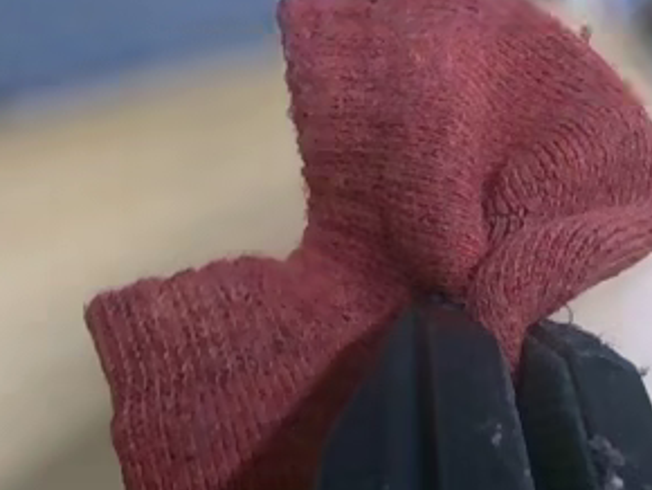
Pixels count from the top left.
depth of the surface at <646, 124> 11.4 cm.
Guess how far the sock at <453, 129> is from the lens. 10.7 cm.
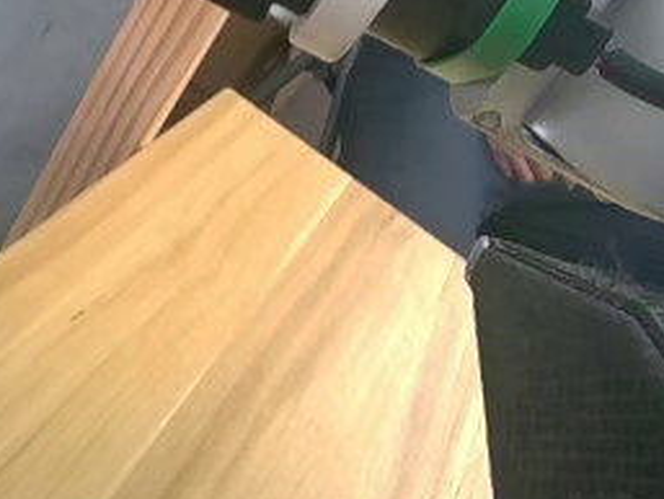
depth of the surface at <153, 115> 54.7 cm.
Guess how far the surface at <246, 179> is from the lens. 55.5 cm.
